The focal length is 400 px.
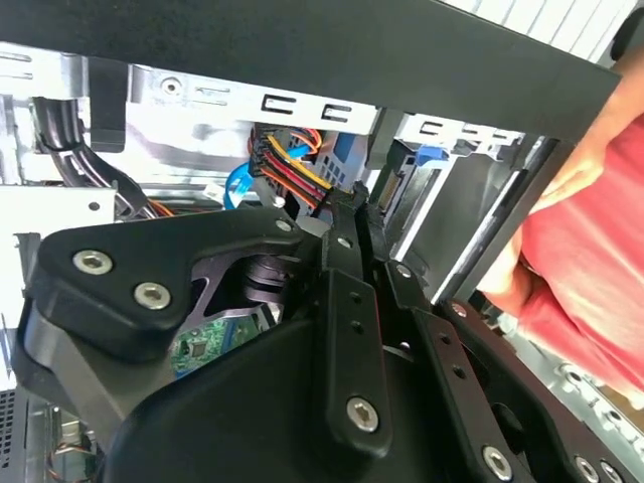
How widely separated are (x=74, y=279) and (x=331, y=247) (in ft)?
0.22

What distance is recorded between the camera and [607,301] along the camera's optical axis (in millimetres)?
596

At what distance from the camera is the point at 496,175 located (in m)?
0.23

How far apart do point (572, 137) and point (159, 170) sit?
27.3 centimetres

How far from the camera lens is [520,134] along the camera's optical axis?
0.20 metres

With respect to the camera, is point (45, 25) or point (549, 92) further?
point (549, 92)

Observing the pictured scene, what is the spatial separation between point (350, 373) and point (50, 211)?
108 mm

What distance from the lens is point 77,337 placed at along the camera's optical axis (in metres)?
0.07

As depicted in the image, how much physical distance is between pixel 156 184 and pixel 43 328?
0.26 meters

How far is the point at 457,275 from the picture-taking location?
0.842 ft

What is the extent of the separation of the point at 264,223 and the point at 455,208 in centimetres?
19.1

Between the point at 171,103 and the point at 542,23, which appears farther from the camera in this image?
the point at 542,23

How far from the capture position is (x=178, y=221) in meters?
0.09

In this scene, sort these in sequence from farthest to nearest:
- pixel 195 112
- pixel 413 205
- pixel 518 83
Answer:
pixel 413 205 → pixel 518 83 → pixel 195 112

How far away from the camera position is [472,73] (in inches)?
5.88

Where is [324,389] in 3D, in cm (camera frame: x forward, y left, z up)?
(6.7, -0.1, -2.5)

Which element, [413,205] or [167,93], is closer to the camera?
[167,93]

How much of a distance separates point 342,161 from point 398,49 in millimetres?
94

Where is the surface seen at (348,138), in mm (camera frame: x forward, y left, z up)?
(215, -15, 54)

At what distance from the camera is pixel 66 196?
0.399 feet

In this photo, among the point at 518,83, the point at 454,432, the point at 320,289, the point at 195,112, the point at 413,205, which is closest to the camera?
the point at 454,432

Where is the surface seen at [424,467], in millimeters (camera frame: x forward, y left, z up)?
(69, -18, -40)

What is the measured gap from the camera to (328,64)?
12.3cm
